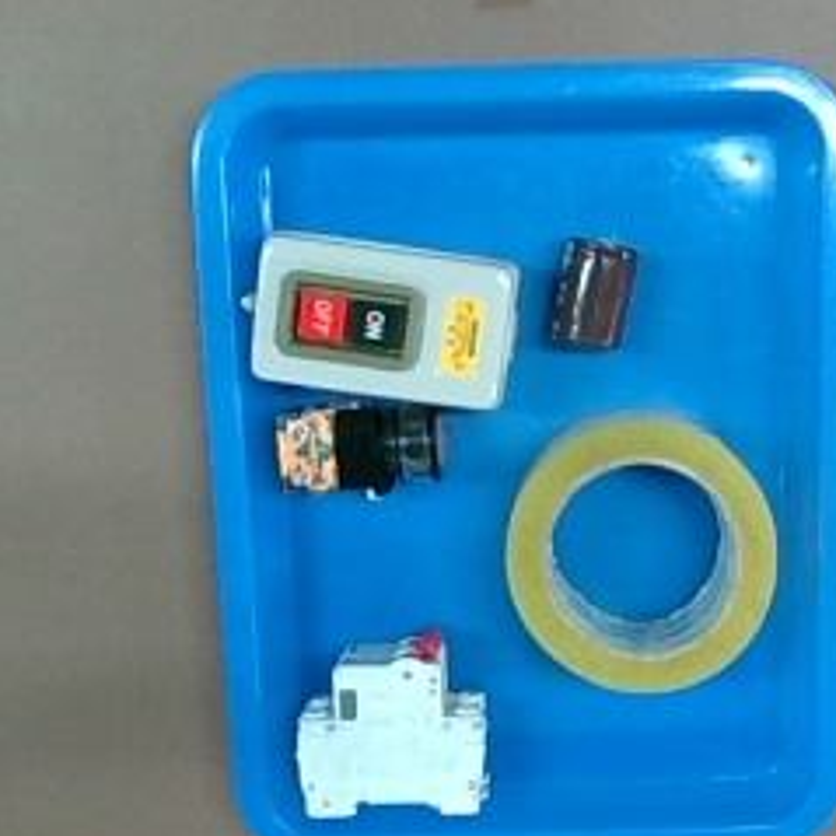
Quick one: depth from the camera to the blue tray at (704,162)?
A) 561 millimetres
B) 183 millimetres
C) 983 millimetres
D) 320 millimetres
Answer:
A
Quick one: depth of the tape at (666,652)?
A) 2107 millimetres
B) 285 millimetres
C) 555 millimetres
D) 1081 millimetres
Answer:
C
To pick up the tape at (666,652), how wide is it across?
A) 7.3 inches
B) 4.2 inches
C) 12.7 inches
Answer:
B
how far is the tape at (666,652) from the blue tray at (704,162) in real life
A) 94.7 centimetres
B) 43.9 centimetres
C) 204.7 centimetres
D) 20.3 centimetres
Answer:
D
